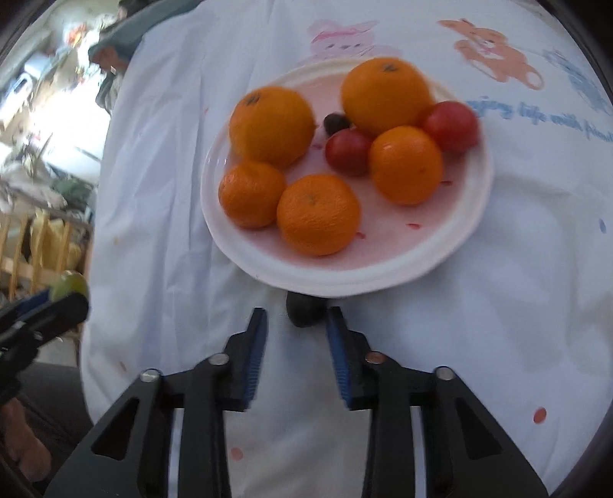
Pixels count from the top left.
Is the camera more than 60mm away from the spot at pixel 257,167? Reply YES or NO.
YES

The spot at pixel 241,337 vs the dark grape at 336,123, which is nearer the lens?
The spot at pixel 241,337 is the nearer one.

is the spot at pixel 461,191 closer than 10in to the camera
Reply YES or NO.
YES

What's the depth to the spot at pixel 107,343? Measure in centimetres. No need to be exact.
17cm.

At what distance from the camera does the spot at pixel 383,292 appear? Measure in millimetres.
Around 115mm.

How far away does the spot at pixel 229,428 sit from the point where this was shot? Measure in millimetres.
The camera is 125mm from the spot at pixel 229,428.

